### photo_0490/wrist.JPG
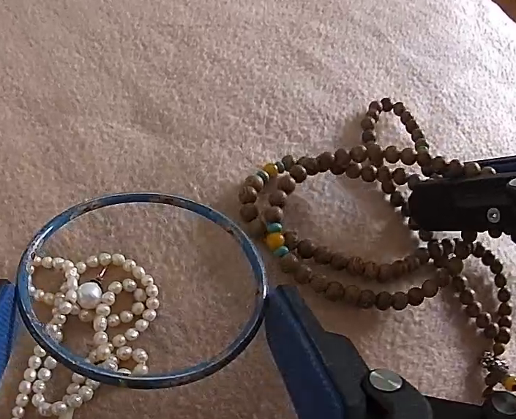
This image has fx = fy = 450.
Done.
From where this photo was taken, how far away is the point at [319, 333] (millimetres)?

99mm

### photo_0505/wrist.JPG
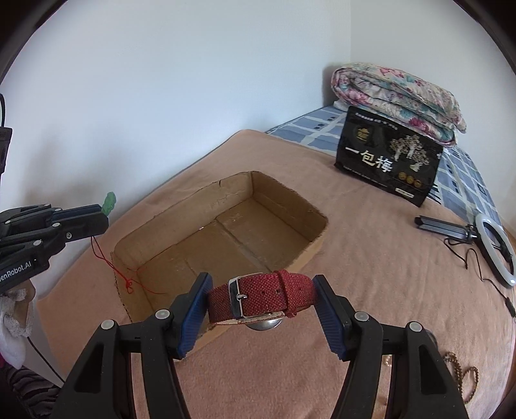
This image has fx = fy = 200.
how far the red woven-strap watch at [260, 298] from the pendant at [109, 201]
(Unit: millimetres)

145mm

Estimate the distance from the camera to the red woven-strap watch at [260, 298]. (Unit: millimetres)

82mm

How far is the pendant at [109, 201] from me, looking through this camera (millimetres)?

131mm

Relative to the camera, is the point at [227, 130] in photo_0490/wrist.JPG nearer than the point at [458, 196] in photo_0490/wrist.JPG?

no

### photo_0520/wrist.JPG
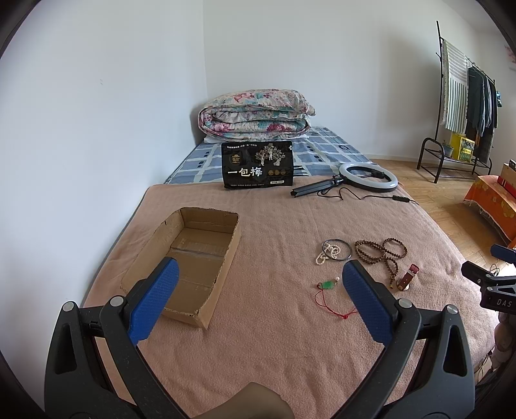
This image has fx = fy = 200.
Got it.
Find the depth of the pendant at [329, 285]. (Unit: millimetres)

338mm

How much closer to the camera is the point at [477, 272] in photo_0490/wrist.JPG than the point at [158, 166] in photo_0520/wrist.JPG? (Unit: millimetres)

577mm

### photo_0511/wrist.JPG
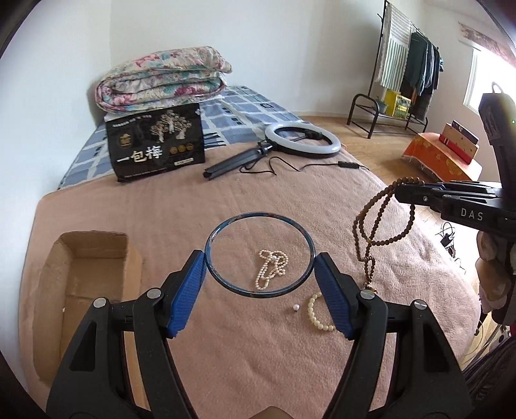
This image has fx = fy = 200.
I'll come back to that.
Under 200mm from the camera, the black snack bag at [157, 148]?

no

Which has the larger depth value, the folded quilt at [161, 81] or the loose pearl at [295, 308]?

the folded quilt

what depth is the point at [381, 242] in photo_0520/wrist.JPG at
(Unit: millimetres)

416mm

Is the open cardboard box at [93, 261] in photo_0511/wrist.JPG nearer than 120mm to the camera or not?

no

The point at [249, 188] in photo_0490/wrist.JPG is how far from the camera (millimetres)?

166mm

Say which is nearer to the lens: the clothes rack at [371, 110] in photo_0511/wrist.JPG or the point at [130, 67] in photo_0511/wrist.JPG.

the point at [130, 67] in photo_0511/wrist.JPG

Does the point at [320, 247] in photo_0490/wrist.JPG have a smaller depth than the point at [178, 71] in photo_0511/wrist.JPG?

yes

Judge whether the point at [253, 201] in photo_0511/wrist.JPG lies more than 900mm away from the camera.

no

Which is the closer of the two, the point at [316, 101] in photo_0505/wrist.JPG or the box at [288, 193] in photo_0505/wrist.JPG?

the box at [288, 193] in photo_0505/wrist.JPG

